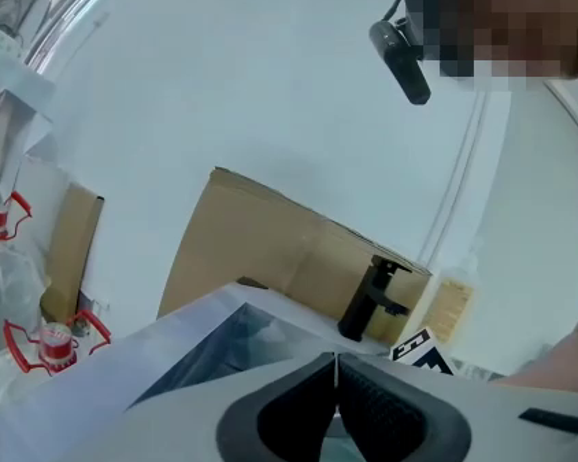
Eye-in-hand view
(1) Which is farther from the spot the photo was taken from, the surface at (274, 126) or the surface at (499, 177)? Answer in JSON.
Solution: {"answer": "surface at (499, 177)"}
(2) I want to know how far the surface at (397, 254) is from the surface at (166, 141). (in inches) Answer in JSON.
Solution: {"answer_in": 27.7}
(3) distance from camera to the surface at (166, 141), in inches? Answer in JSON.
Solution: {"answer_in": 22.1}
(4) How far does the camera sit from the surface at (397, 254), in inches? Answer in JSON.
Solution: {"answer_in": 17.7}
(5) Please report the distance between the lens and the surface at (156, 315). (in inches) Answer in JSON.
Solution: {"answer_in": 20.9}
(6) Need depth of the surface at (281, 133) from the camera. (in inches) Answer in JSON.
Solution: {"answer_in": 20.6}
(7) what is distance between the surface at (156, 315) and the surface at (281, 133)
(in inches) Answer in JSON.
Solution: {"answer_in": 23.6}
